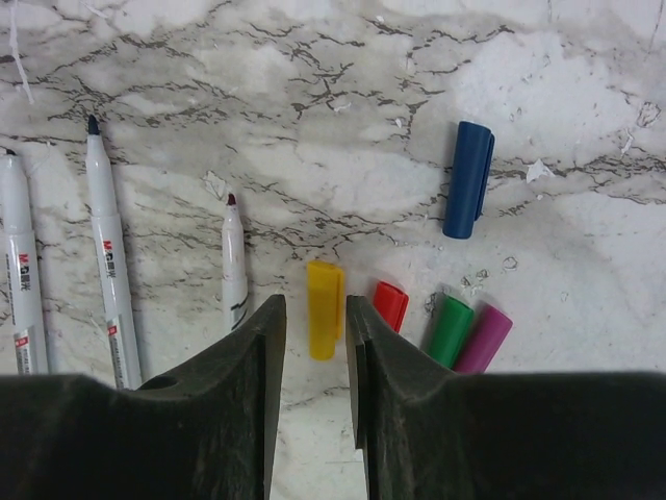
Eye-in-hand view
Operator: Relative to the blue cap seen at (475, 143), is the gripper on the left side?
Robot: yep
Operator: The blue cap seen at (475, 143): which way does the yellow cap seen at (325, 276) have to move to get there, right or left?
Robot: right
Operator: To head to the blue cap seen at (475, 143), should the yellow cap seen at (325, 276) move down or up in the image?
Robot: up
